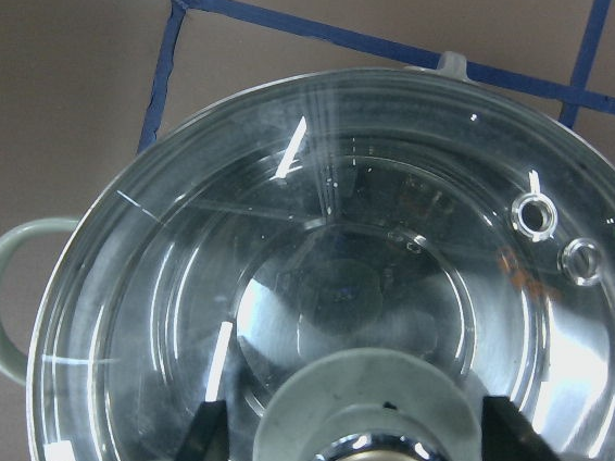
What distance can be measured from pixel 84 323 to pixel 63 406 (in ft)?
0.10

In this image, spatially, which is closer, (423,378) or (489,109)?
(423,378)

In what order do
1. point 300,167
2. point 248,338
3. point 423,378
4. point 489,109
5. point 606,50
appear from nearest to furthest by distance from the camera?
point 423,378
point 489,109
point 300,167
point 248,338
point 606,50

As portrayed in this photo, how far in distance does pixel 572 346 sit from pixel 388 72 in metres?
0.13

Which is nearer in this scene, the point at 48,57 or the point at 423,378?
the point at 423,378

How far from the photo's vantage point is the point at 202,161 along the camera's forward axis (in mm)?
182

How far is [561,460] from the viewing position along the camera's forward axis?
0.11 metres

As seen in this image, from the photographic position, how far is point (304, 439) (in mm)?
143

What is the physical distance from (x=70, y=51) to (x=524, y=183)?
270 millimetres

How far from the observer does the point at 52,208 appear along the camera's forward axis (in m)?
0.32

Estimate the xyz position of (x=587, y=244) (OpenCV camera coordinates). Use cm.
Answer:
(10.1, 0.5, 18.2)

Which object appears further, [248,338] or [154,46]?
[154,46]

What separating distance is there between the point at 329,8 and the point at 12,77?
0.20m

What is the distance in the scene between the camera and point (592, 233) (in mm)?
179

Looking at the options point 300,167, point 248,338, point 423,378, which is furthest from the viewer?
point 248,338

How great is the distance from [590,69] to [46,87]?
0.33 metres

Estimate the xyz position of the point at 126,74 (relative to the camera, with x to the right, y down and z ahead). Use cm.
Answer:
(-10.9, -9.4, 30.7)

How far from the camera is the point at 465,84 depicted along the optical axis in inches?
6.55

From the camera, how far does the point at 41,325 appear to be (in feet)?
0.57

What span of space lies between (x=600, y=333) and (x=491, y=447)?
84 mm

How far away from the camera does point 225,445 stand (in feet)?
0.48

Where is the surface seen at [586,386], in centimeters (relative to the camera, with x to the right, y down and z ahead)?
(11.3, 6.3, 20.2)

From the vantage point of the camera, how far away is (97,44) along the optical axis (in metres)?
0.31
